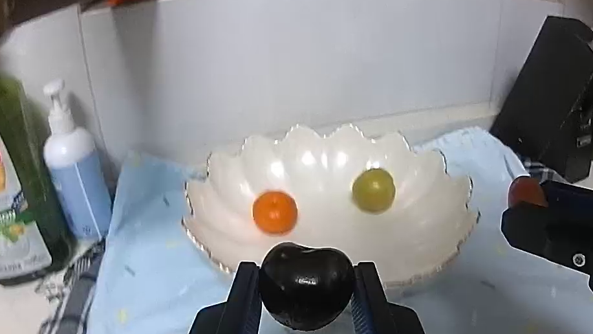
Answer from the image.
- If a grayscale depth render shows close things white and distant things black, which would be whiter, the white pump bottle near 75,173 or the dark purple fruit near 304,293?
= the dark purple fruit
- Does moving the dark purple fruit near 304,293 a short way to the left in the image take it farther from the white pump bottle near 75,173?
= no
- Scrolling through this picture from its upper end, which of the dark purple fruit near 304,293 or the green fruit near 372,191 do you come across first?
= the green fruit
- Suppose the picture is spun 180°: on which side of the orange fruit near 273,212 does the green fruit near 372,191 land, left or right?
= left
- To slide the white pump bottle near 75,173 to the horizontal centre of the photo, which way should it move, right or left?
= right
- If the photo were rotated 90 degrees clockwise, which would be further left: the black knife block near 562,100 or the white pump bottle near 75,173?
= the white pump bottle
